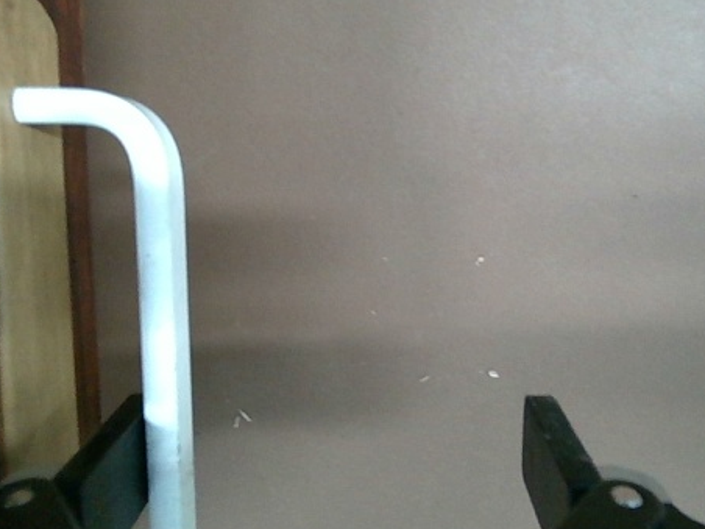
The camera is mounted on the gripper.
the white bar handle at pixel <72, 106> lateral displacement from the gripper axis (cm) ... 6 to the left
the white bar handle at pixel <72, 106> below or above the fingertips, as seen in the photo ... above
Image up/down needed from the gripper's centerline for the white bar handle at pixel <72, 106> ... up
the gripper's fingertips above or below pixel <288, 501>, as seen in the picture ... above
